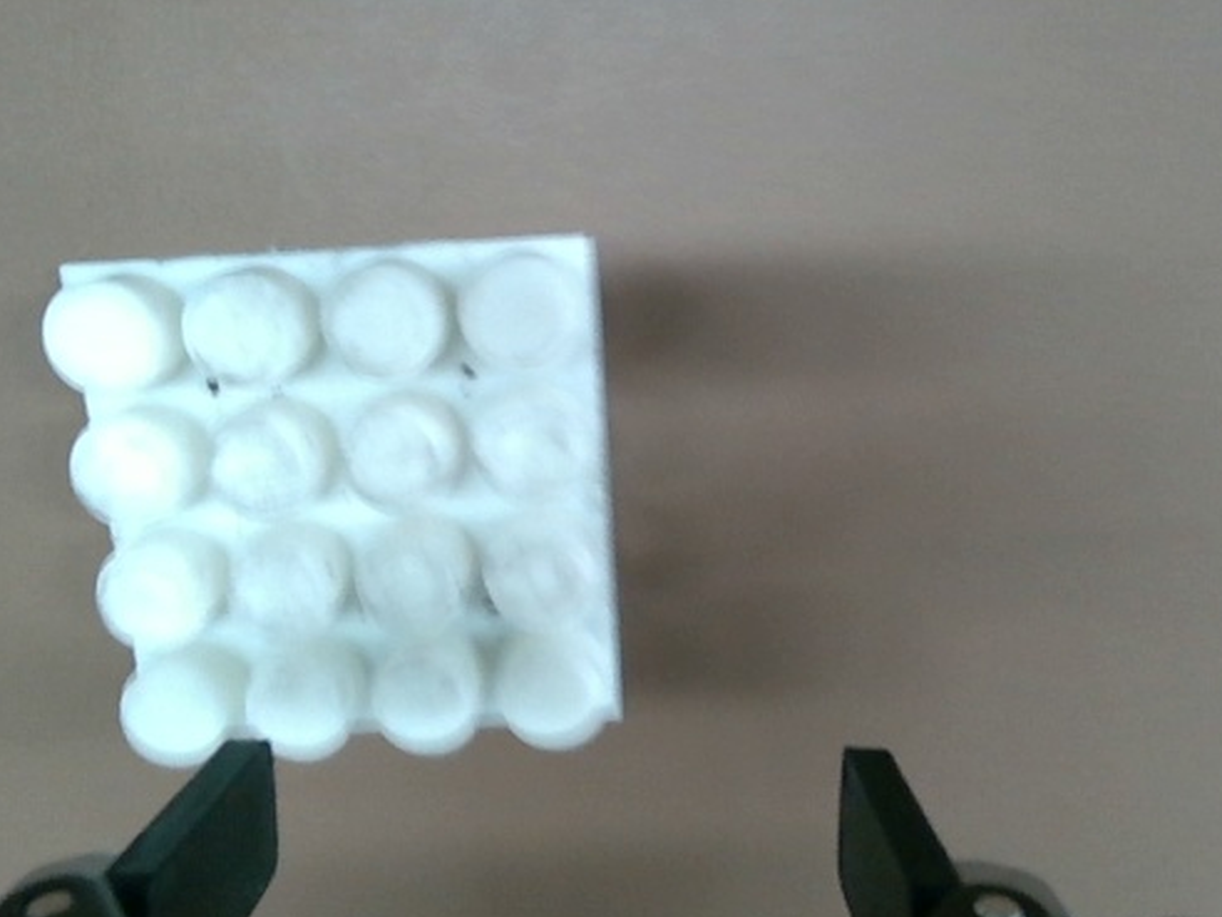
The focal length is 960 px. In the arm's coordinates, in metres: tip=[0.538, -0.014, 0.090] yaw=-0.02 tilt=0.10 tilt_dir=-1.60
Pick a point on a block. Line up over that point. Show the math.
Block: pixel (339, 453)
Spot straight below the gripper: (582, 600)
Gap right in the image ~ -0.060 m
Gap up in the image ~ 0.035 m
Image right, in the arm's axes = (cos(yaw), sin(yaw)) = (cos(-0.02), sin(-0.02)) = (1.000, -0.020)
Image up, in the arm's axes = (-sin(yaw), cos(yaw)) = (0.020, 1.000)
Move = gap right * image right + gap up * image up = -0.060 * (1.000, -0.020) + 0.035 * (0.020, 1.000) = (-0.059, 0.036) m
Target = tip + move = (0.538, -0.014) + (-0.059, 0.036) = (0.479, 0.022) m
Distance to move = sqrt((-0.059)**2 + 0.036**2) = 0.069 m
Lined up before the move (within 0.02 m)? 0.069 >= 0.02, so no
